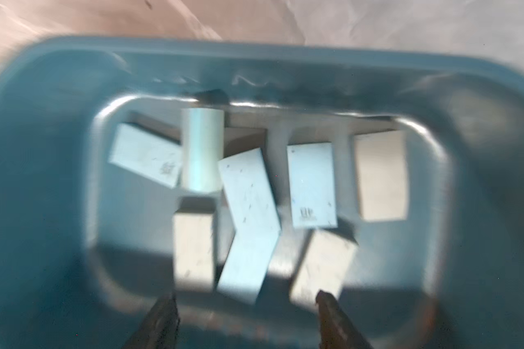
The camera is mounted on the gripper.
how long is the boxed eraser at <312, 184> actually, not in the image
4.5 centimeters

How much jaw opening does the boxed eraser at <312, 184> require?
2.5 centimeters

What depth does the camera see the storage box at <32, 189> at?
14.9 centimeters

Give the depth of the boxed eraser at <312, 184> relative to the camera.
15.5 centimeters

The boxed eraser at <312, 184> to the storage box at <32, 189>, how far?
15.3 centimeters

